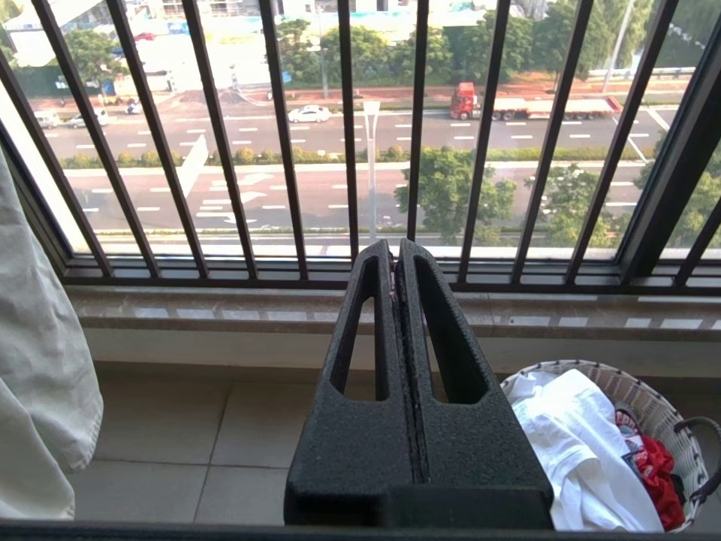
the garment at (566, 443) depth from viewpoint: 85 cm
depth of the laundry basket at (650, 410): 98 cm
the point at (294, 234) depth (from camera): 116 cm
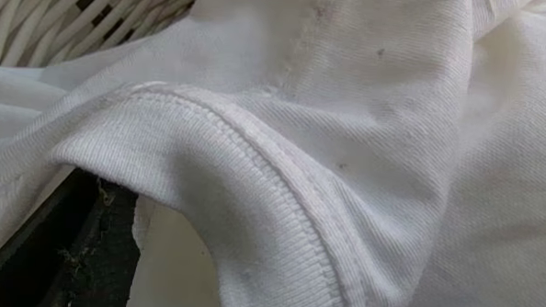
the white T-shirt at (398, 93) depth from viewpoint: 13 cm
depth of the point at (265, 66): 14 cm
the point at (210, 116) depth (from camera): 10 cm
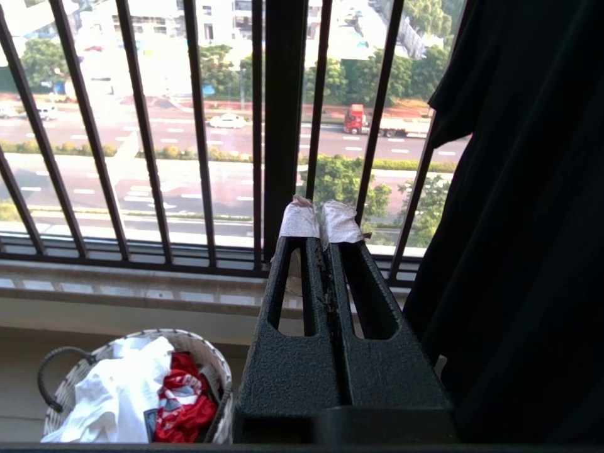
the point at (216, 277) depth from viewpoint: 123 cm
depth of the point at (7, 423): 114 cm
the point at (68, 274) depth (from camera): 121 cm
